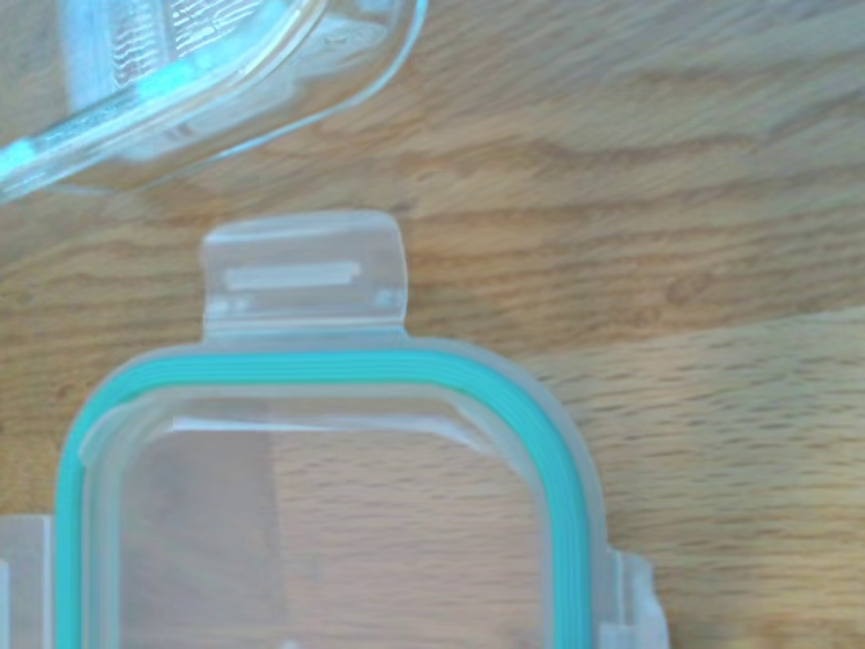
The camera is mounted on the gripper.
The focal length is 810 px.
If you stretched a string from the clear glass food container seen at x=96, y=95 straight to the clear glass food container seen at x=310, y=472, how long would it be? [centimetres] 11.8cm
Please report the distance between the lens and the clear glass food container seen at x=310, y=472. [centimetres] 18.2cm
